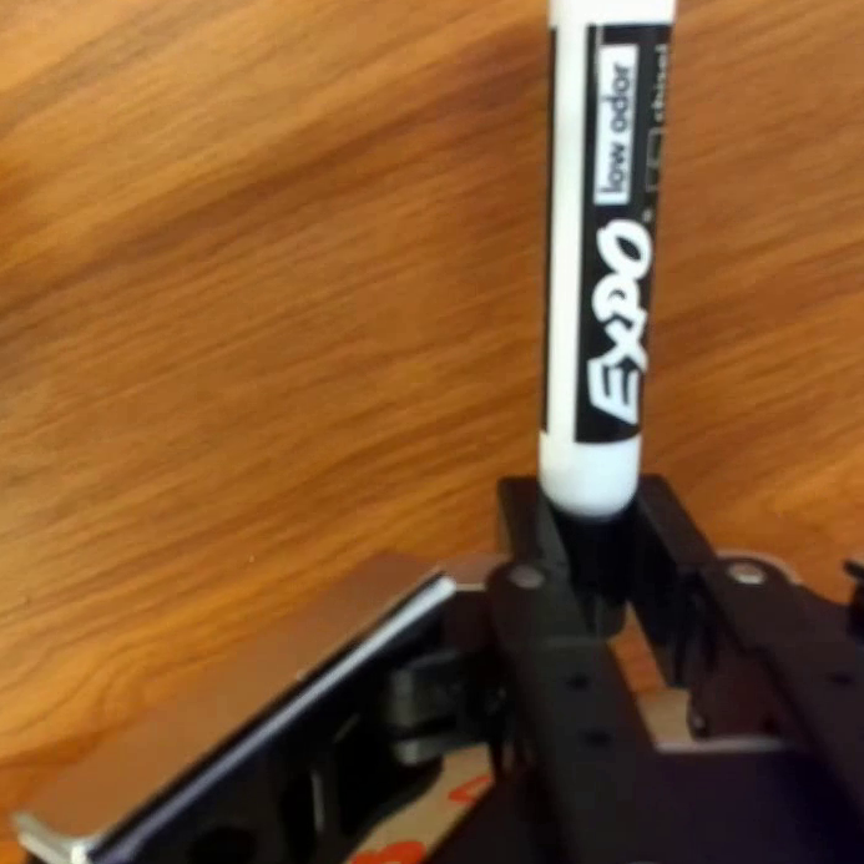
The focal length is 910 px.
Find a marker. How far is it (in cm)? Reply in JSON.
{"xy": [616, 293], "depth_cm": 13.9}
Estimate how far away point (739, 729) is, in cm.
11.1
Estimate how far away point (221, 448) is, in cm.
22.8
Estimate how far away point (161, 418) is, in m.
0.225
